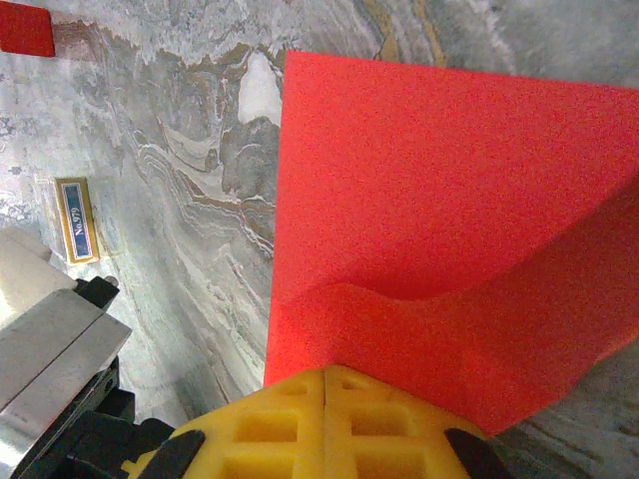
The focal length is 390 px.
Question: I need the actual distance from pixel (x=24, y=439) to the broad red panel at (x=418, y=190), not the on-screen one. I need it in mm.
Answer: 95 mm.

Question: Is the broad red panel at (x=418, y=190) at less than 100 mm from the camera? Yes or no?
Answer: Yes.

Question: The small printed card at (x=76, y=220) — depth (mm)?
Answer: 264 mm.

Question: Please report the distance between the lens and pixel (x=391, y=173). I need it in mm.
Answer: 70 mm.

Question: What's the depth to pixel (x=194, y=201) (mm)?
Answer: 140 mm.

Question: I'm trying to tell which is farther from the camera, pixel (x=129, y=64) or pixel (x=80, y=150).
Answer: Pixel (x=80, y=150).

Question: How distant is pixel (x=80, y=150) from the small printed card at (x=76, y=220) (mm)?
Answer: 48 mm.

Question: How far off is pixel (x=358, y=155) from whoever took this picture (mm)?
Answer: 76 mm.

